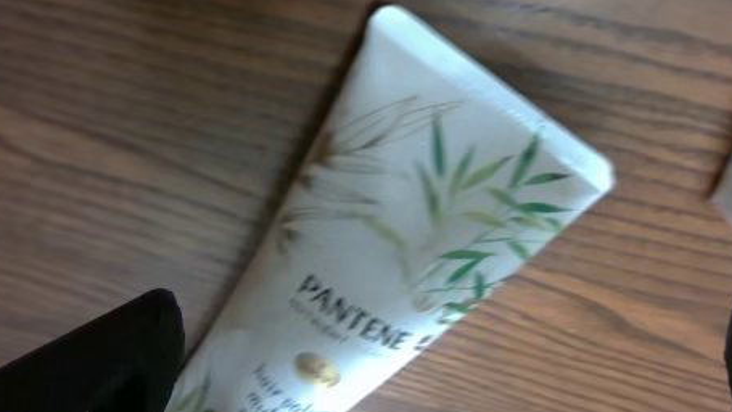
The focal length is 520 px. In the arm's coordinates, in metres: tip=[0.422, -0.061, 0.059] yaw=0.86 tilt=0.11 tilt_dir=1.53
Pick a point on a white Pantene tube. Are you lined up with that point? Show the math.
White Pantene tube: at (448, 179)
Where the gripper would land: (427, 208)
Error right in the picture ≈ 0.005 m
Error up in the picture ≈ 0.006 m
Picture right, in the arm's axes = (cos(yaw), sin(yaw)) = (cos(0.86), sin(0.86)) = (0.652, 0.758)
Picture up, in the arm's axes = (-sin(yaw), cos(yaw)) = (-0.758, 0.652)
Move = error right × picture right + error up × picture up = 0.005 × (0.652, 0.758) + 0.006 × (-0.758, 0.652) = (-0.001, 0.008) m
Goal = tip + move = (0.422, -0.061) + (-0.001, 0.008) = (0.421, -0.053) m
Length of the move = √((-0.001)² + 0.008²) = 0.008 m
Lined up (within 0.02 m)? 0.008 < 0.02, so yes
